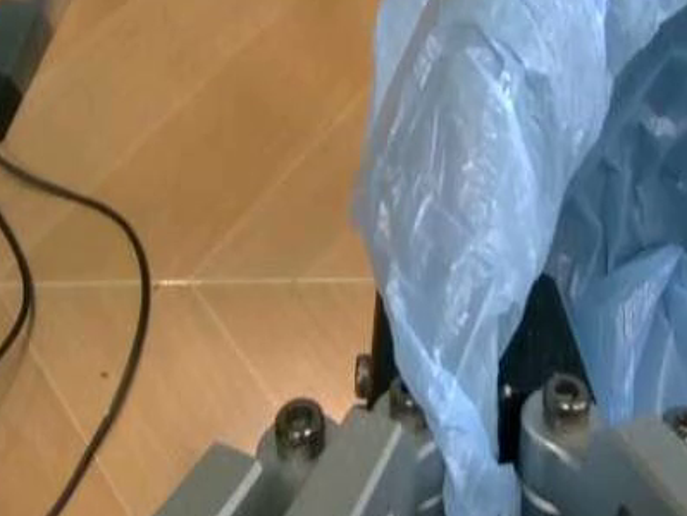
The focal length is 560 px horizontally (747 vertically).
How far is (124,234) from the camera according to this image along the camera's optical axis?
23.91 inches

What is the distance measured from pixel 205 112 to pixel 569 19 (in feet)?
1.94

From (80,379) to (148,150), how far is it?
0.640 feet

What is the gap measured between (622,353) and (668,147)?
65 millimetres

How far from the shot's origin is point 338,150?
0.62 meters

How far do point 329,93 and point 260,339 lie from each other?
0.23 m

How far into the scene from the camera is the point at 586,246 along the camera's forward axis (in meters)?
0.22

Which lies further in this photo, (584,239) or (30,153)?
(30,153)

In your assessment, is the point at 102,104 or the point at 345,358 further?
the point at 102,104

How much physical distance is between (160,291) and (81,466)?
13.8cm

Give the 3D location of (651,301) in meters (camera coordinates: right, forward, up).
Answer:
(0.127, 0.215, -0.013)

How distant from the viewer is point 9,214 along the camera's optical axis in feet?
2.06

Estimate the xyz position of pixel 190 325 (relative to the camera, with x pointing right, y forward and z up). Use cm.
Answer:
(-14.8, 57.0, -5.0)

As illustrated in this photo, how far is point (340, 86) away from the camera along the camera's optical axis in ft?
2.12

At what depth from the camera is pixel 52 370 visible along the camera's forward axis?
0.57 m

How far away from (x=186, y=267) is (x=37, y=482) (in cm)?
19.3

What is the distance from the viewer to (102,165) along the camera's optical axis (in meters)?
0.64

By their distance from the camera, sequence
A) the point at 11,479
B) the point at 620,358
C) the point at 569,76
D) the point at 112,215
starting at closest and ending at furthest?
the point at 569,76 → the point at 620,358 → the point at 11,479 → the point at 112,215

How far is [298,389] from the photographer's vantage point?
1.769 feet

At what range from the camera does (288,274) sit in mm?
578

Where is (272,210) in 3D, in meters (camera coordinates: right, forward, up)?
(-0.072, 0.602, 0.038)

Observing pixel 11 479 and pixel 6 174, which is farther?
pixel 6 174

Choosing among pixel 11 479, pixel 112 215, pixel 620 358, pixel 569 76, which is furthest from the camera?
pixel 112 215
